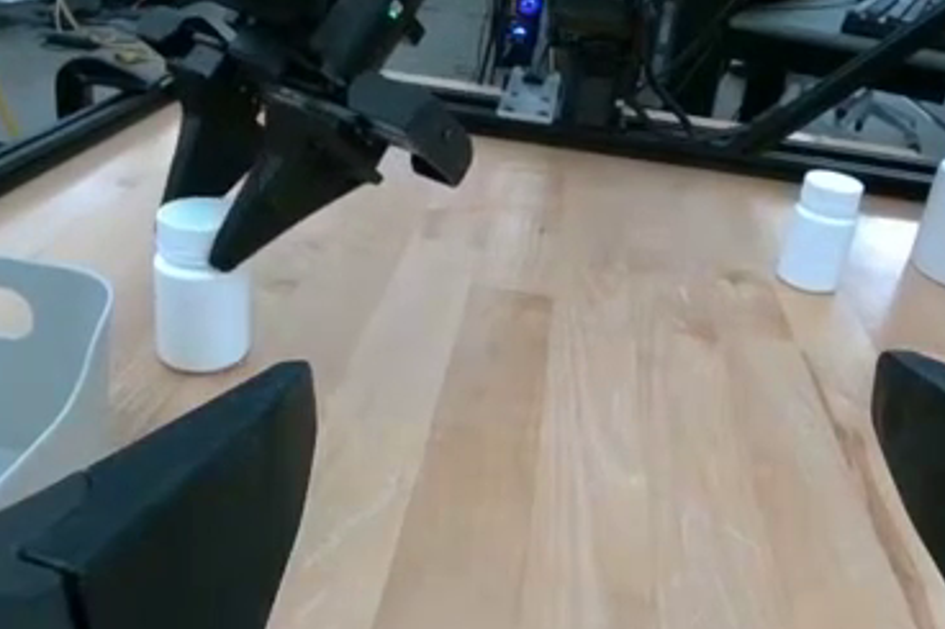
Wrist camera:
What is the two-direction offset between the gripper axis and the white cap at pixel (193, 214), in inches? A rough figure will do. It's 6 inches left and 2 inches down.
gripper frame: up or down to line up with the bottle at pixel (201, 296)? You'd move down.
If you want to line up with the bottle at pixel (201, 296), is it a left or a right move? Left, that's it.
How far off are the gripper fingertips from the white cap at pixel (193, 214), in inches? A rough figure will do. Close to 11 inches.
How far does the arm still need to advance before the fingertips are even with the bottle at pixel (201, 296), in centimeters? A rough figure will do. The bottle at pixel (201, 296): 24 centimeters.
